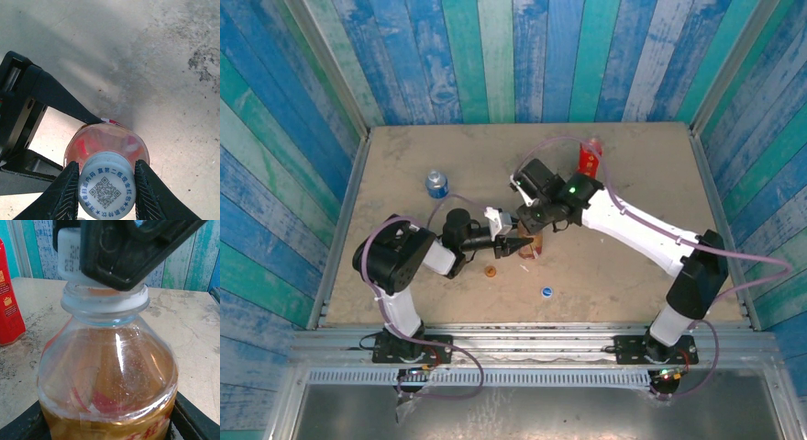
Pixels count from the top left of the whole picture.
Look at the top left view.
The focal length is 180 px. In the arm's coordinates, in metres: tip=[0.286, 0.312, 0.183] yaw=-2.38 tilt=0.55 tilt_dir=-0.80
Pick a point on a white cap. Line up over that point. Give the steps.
White cap: pixel (105, 184)
Going straight down, the gripper lands at: (107, 170)
Gap right in the picture ≈ -0.001 m
Gap up in the picture ≈ -0.004 m
Picture right, in the arm's axes = (cos(yaw), sin(yaw)) = (cos(-2.38), sin(-2.38)) = (-0.724, -0.690)
Picture up, in the arm's axes = (-sin(yaw), cos(yaw)) = (0.690, -0.724)
Move = gap right · picture right + gap up · picture up = -0.001 · (-0.724, -0.690) + (-0.004) · (0.690, -0.724) = (-0.002, 0.004) m
Goal = tip + move = (0.286, 0.312) + (-0.002, 0.004) = (0.284, 0.316) m
Length of the move = √((-0.002)² + 0.004²) = 0.004 m
Lined up to begin with (within 0.02 m)? 0.004 < 0.02, so yes
